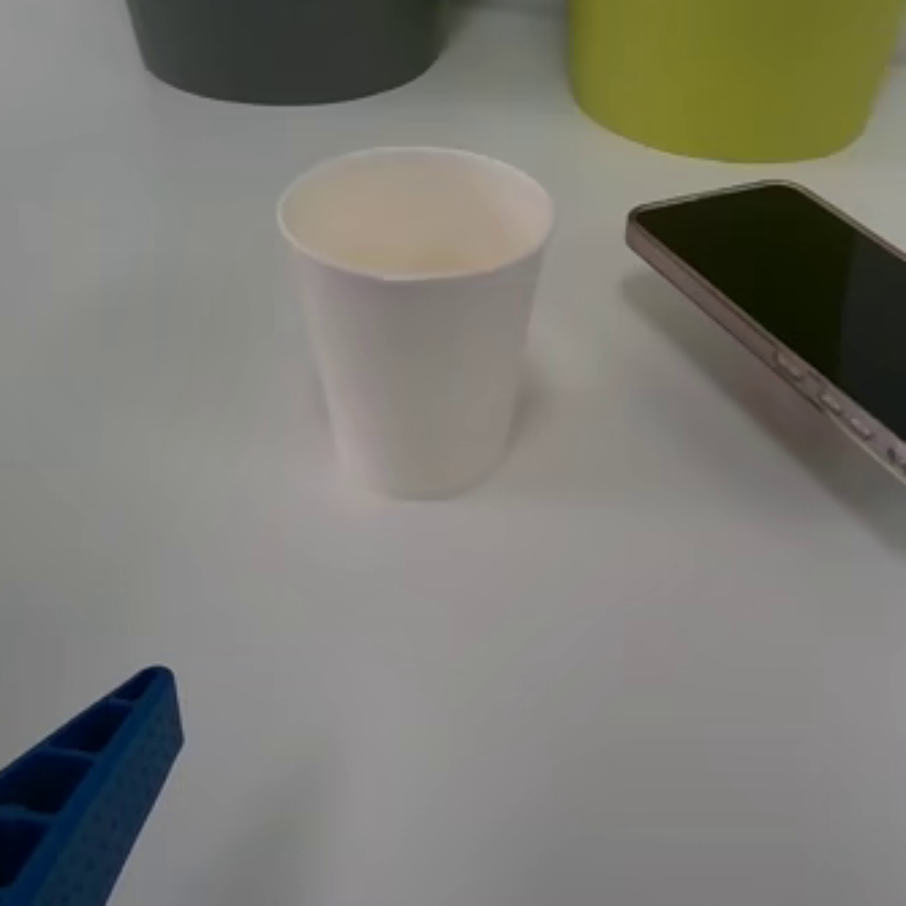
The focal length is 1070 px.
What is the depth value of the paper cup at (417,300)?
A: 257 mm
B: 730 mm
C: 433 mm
A: 257 mm
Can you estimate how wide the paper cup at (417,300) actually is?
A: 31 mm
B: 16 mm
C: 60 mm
C: 60 mm
